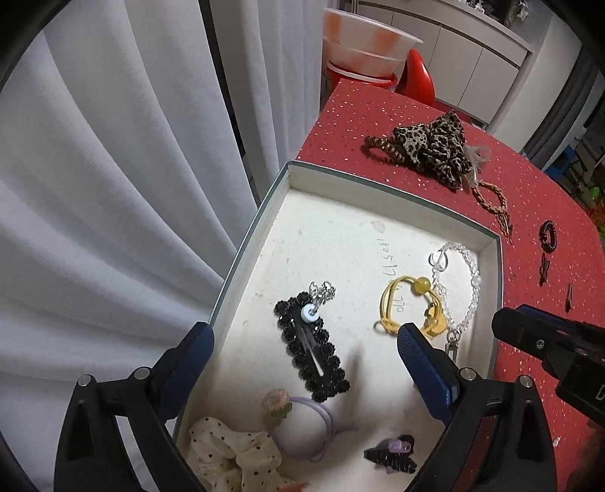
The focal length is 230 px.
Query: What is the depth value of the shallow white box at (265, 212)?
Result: 17.6 cm.
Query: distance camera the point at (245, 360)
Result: 16.0 cm.
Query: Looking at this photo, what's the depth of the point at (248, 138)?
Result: 50.4 cm.
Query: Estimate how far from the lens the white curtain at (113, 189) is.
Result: 16.2 cm.
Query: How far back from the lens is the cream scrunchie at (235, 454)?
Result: 10.7 cm.
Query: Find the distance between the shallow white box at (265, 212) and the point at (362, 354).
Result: 12.9 cm.
